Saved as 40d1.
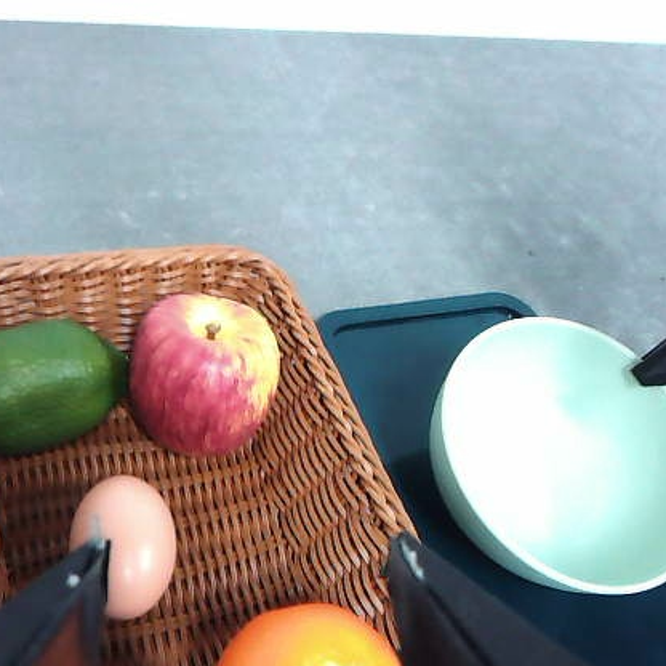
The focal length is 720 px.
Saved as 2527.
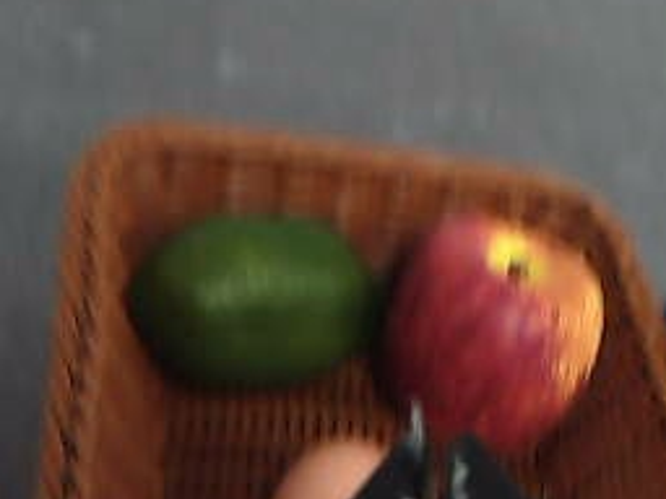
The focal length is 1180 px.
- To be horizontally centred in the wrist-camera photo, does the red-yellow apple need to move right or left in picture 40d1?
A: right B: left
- A
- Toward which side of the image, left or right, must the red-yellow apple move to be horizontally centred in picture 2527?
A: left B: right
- A
